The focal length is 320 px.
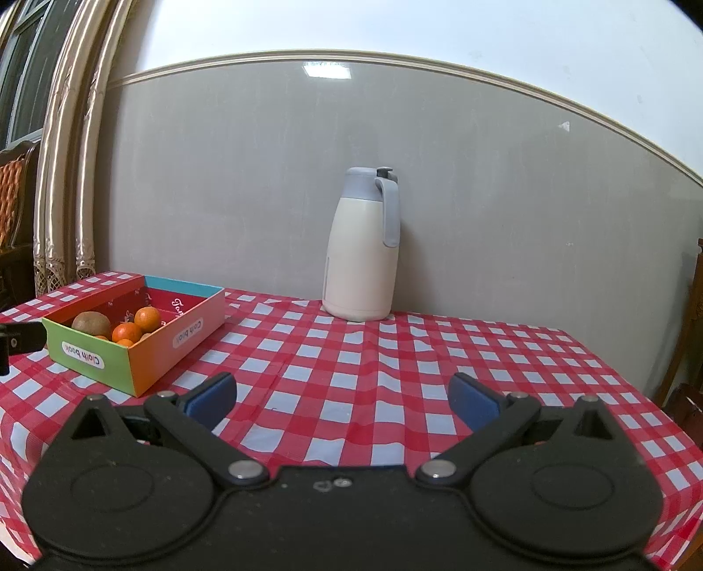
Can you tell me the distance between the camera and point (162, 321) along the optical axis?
45.8cm

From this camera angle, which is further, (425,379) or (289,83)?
(289,83)

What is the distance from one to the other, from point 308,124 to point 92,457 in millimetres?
701

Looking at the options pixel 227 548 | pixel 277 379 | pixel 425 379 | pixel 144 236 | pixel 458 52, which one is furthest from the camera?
pixel 144 236

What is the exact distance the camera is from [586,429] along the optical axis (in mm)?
69

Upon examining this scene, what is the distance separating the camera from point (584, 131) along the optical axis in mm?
549

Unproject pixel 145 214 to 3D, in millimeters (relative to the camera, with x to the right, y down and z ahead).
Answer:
(-505, -214, 704)

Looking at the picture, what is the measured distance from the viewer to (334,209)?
0.664 m

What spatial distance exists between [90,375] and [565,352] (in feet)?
2.406

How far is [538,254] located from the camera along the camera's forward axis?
0.640m

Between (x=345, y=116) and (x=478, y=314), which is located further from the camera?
(x=478, y=314)

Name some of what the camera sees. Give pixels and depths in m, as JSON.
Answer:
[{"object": "white jug", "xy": [360, 246], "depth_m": 0.536}]

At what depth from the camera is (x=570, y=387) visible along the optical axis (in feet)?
1.254

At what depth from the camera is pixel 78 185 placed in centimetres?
61.1

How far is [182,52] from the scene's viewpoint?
0.600 metres

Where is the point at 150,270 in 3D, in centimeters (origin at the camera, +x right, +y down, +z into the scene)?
(-49.7, -7.4, 73.9)

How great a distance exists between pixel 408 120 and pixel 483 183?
0.207 metres

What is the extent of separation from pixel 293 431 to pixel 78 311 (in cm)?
33.5
